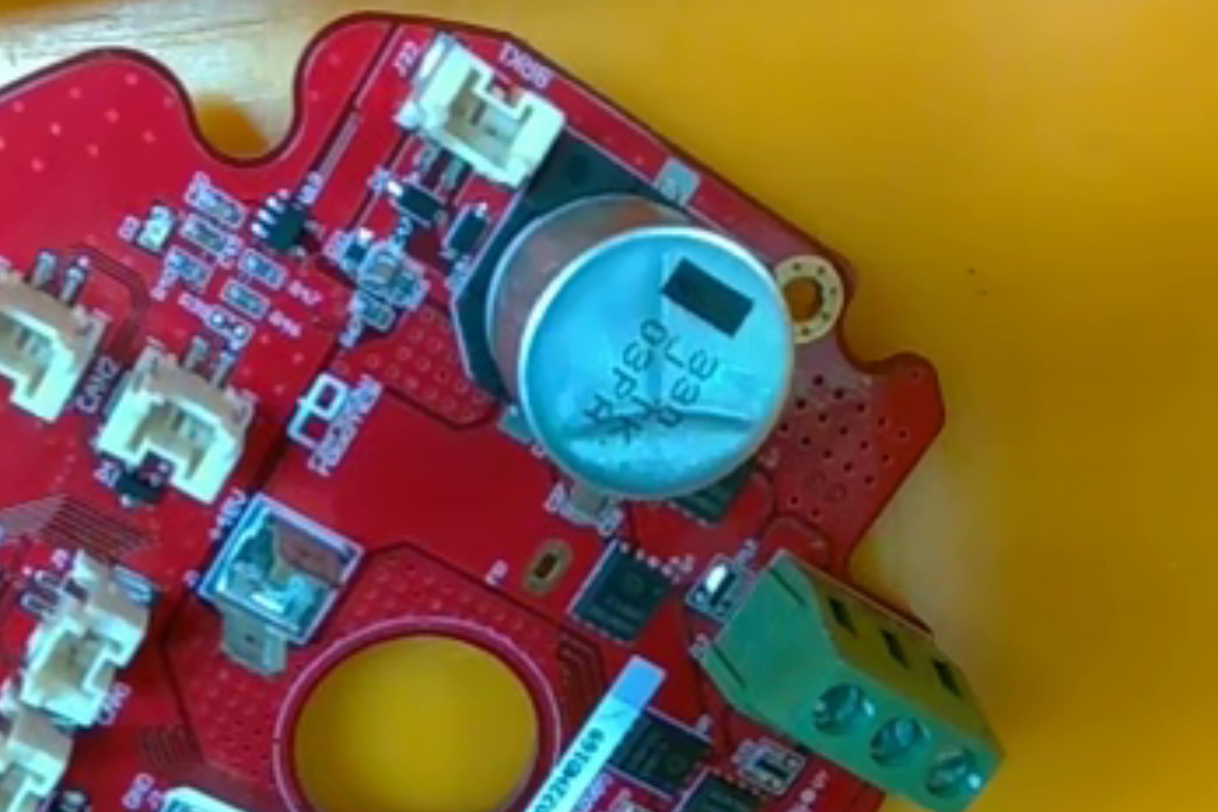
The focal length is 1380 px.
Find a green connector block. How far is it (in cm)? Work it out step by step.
Pixel: (834, 673)
Edge pixels: (733, 615), (1000, 761)
Span in pixels = √((1000 − 733)² + (761 − 615)²) = 304 px
Actual span ≈ 2.0 cm
Distance = focal length × actual span / span in pixels = 1380 × 2.0 / 304 = 9.1 cm
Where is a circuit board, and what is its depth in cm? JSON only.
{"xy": [187, 446], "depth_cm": 8.5}
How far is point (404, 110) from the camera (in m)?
0.085
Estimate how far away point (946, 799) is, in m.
0.093
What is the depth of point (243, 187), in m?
0.087
